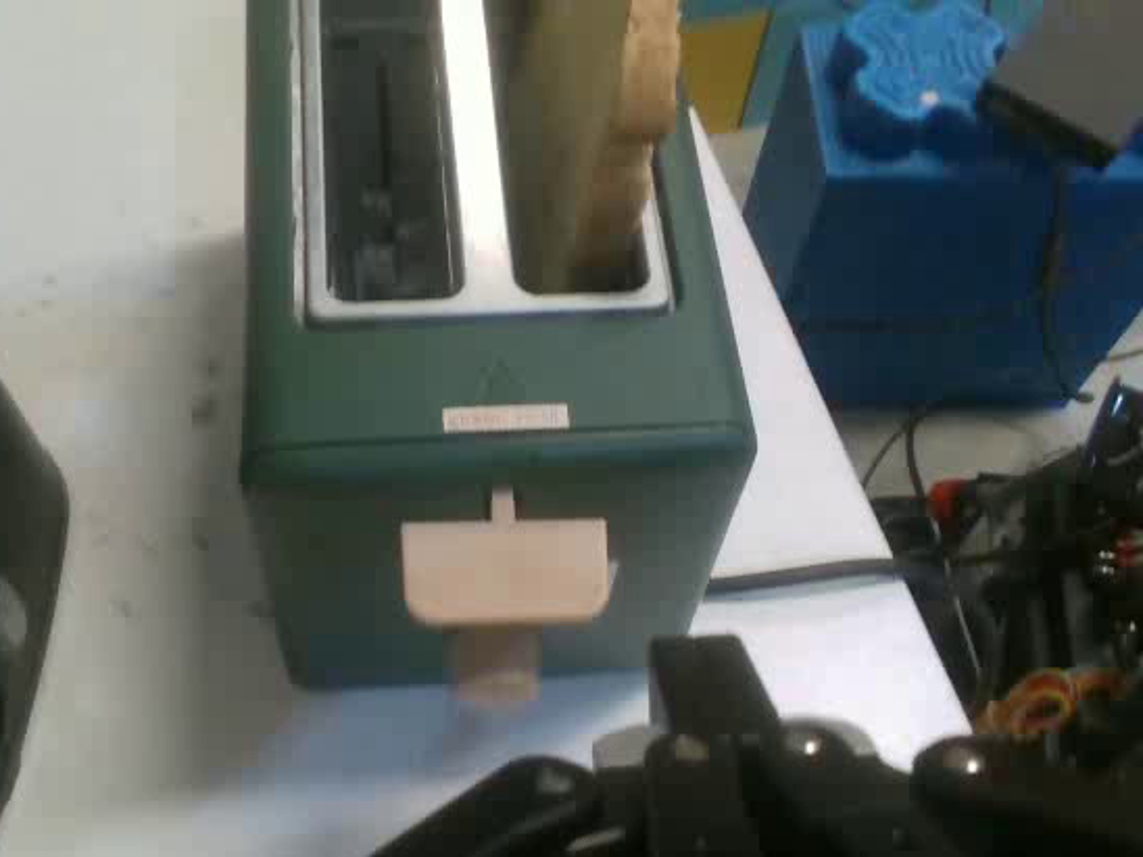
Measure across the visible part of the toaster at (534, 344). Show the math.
True size ≈ 12.3 cm
Opposite edges: (249, 344), (733, 344)
Size in pixels = 733 − 249 = 484 px
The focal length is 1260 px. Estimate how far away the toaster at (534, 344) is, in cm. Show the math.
Distance from the camera = focal length × true size ÷ size in pixels = 1260 × 12.3 ÷ 484 = 32.0 cm
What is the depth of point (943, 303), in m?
1.066
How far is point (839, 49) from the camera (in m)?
0.967
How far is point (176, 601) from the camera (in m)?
0.451
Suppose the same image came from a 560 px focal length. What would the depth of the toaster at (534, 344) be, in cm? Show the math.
Distance from the camera = focal length × true size ÷ size in pixels = 560 × 12.3 ÷ 484 = 14.2 cm
